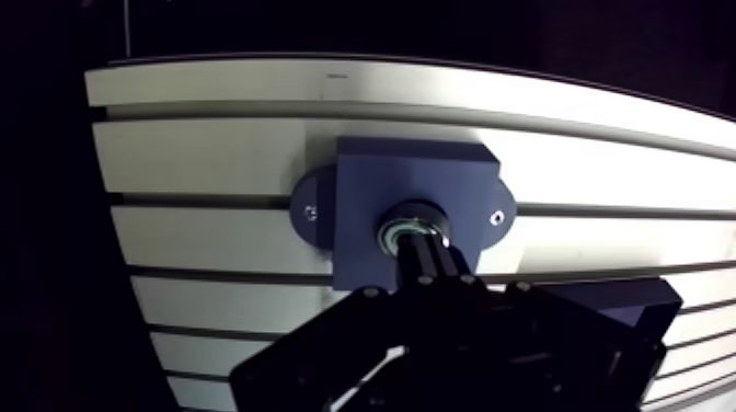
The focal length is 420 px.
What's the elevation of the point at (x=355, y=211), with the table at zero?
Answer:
2.6cm.
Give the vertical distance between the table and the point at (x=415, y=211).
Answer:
3.1cm.
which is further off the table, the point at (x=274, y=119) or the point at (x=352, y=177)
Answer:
The point at (x=352, y=177).
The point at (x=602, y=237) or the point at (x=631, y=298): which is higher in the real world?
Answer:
The point at (x=631, y=298).
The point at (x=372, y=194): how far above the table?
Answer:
2.5cm.
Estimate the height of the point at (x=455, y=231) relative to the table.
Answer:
2.6cm.
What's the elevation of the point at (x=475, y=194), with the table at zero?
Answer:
2.5cm.
